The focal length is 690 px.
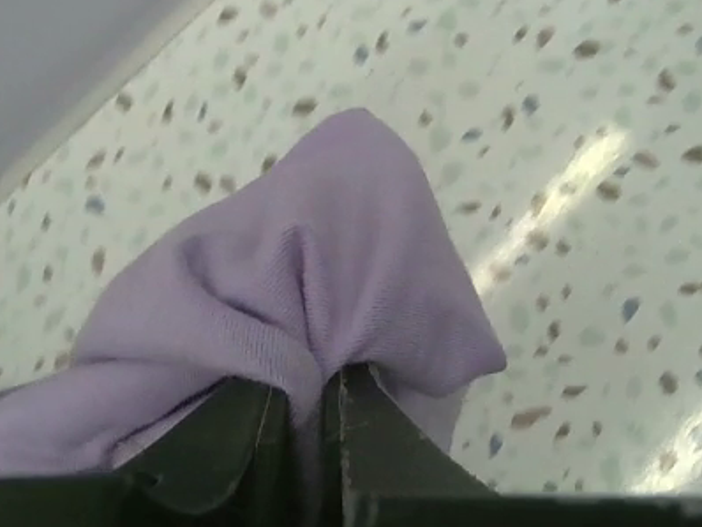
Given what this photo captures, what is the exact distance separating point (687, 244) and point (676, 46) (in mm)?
174

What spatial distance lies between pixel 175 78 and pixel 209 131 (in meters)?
0.067

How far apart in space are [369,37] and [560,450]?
0.385 metres

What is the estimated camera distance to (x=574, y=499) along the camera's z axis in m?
0.034

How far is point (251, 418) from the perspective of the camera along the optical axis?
0.093 metres

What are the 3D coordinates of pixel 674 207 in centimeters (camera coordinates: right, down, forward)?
(25.9, -4.5, 54.5)

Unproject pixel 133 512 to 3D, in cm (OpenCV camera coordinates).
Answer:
(-1.1, 1.2, 3.5)

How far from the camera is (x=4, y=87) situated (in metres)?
0.593

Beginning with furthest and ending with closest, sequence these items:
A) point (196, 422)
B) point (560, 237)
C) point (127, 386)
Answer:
point (560, 237) → point (127, 386) → point (196, 422)

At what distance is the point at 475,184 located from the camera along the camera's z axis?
1.883 feet

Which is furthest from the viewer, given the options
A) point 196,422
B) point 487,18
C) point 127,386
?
point 487,18

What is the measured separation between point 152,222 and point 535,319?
33.8 centimetres

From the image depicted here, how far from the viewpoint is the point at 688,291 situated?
530 millimetres

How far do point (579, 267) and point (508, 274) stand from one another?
0.056 metres

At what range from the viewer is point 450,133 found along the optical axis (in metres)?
0.587

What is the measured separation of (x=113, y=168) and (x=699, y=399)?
52.6 centimetres

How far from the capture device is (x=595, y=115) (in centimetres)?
57.1

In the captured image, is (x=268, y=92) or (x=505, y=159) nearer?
(x=505, y=159)

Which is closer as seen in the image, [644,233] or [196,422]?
[196,422]

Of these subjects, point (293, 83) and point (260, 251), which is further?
point (293, 83)

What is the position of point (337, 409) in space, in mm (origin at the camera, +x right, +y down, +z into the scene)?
(-2, 20, 96)

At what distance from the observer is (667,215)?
21.45 inches

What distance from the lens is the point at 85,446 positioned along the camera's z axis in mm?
128
